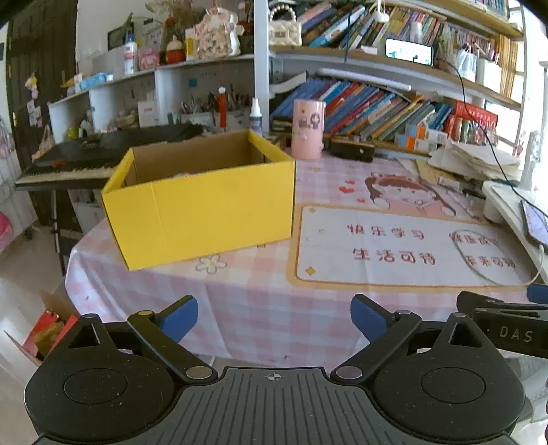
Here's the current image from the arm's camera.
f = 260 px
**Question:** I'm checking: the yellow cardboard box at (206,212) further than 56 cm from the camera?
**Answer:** nope

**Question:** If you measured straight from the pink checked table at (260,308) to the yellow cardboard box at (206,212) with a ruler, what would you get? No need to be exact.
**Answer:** 13 cm

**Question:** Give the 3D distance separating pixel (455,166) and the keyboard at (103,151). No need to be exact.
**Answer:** 115 cm

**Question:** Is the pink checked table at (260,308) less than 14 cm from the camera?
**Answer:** nope

